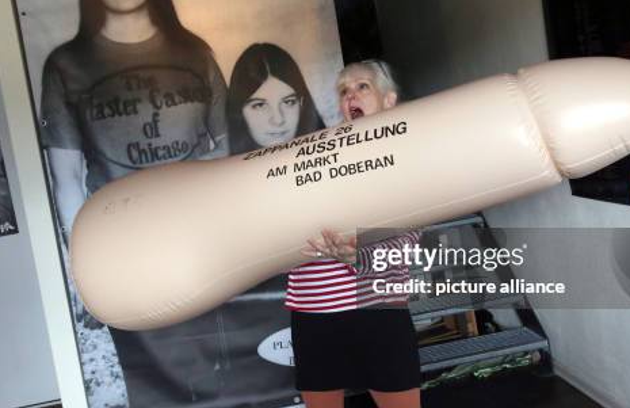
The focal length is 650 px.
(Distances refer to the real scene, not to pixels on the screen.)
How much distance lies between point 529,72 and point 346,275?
1.97 ft

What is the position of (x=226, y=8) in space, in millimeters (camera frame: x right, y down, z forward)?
(-341, -755, 2458)

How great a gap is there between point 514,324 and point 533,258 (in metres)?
0.36

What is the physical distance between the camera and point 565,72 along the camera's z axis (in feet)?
4.00

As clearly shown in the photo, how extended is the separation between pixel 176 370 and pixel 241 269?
53.2 inches

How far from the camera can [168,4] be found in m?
2.44

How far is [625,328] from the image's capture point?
2.34 meters

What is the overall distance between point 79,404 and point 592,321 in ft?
6.60

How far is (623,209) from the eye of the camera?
2207 millimetres

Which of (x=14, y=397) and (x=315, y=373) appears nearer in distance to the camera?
(x=315, y=373)

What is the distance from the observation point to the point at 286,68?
2.50 meters

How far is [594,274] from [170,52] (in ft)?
5.90

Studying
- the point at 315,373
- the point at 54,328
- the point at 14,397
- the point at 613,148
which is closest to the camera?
the point at 613,148

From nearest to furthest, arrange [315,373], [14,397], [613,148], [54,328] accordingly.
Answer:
[613,148]
[315,373]
[54,328]
[14,397]

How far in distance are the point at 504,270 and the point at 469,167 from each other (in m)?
1.88

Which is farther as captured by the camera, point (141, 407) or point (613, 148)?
point (141, 407)

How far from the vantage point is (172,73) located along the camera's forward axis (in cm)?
247

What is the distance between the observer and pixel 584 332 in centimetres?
261

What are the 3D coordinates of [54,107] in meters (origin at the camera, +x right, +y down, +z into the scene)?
(-1.00, -0.37, 2.41)

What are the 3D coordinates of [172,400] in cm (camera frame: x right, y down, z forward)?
(-57, 79, 261)

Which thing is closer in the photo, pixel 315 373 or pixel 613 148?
pixel 613 148

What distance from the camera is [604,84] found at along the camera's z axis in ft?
3.92

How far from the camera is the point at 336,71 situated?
2525 millimetres
